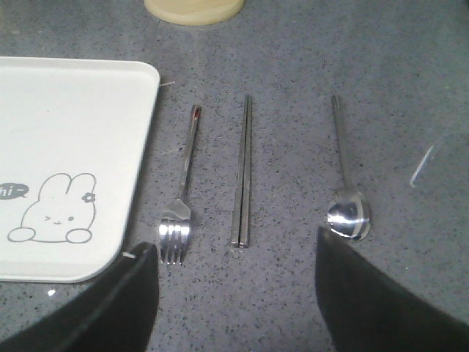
Looking from the camera, where would a wedge on the spoon at (349, 213) stop it from drifting sideways into the shiny silver fork at (174, 226), left or right?
=> left
If you extend the line from the spoon at (349, 213) through the shiny silver fork at (174, 226) beyond the shiny silver fork at (174, 226), does it keep heading left or right horizontally?
=> left
